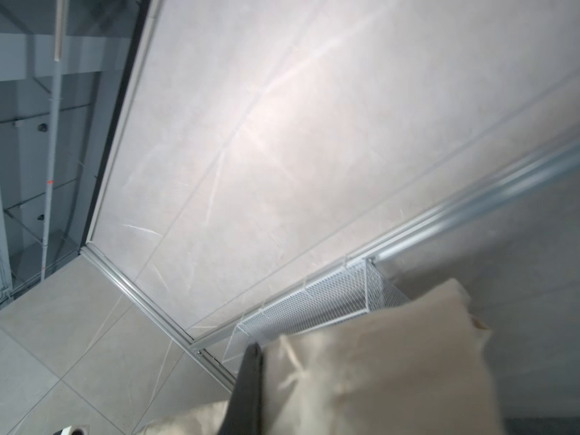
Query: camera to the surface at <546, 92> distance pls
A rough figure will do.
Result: 30cm
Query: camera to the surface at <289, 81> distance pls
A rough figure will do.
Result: 36cm
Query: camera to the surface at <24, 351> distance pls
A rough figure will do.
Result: 58cm
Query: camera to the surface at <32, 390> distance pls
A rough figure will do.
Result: 56cm
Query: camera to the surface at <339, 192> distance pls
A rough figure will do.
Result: 42cm
